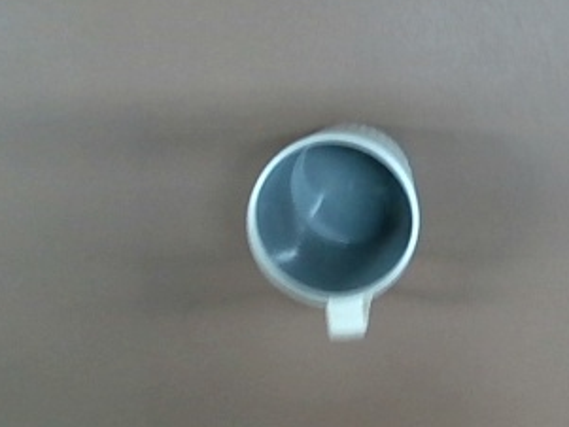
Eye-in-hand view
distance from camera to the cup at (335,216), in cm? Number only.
44

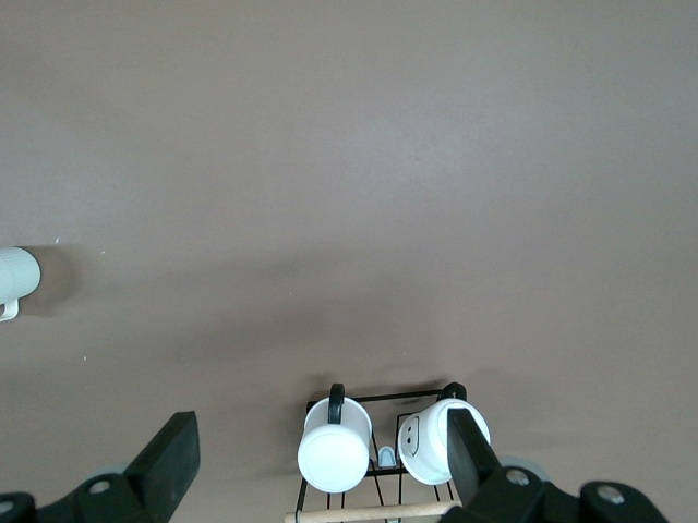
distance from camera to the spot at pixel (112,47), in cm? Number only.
58

